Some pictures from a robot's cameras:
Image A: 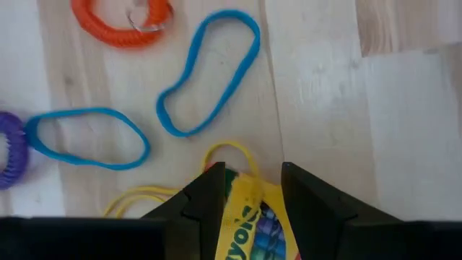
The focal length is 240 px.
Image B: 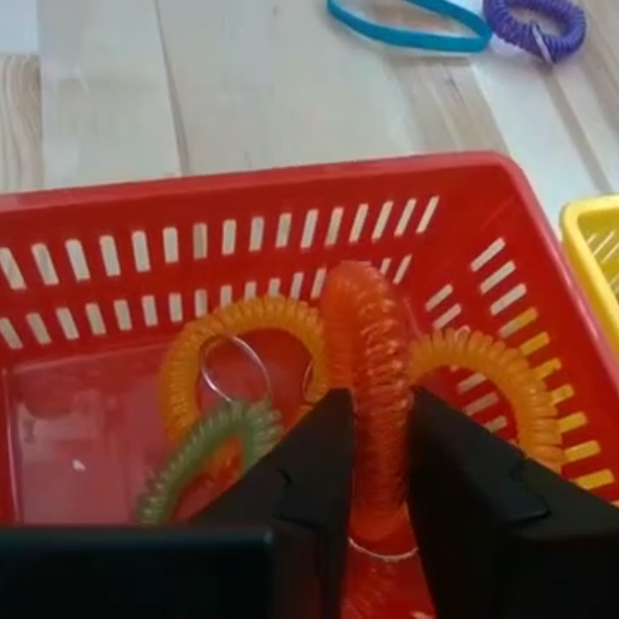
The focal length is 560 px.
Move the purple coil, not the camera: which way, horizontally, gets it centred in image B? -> left
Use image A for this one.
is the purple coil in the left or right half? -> left
